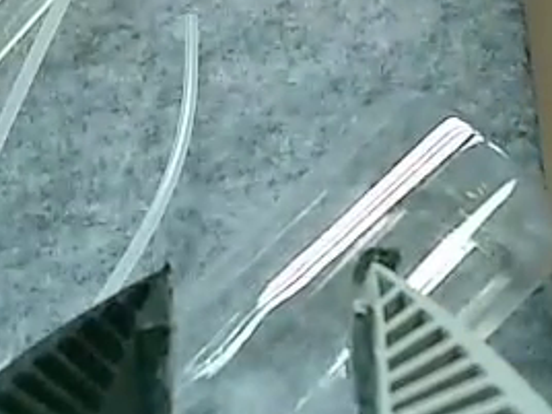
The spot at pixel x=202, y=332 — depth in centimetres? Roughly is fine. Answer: 19 centimetres
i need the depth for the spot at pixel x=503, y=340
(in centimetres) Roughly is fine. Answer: 18 centimetres
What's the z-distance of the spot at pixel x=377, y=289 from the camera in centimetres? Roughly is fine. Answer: 13 centimetres
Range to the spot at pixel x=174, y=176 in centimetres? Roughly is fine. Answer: 20 centimetres
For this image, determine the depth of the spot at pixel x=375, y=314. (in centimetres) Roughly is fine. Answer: 12 centimetres
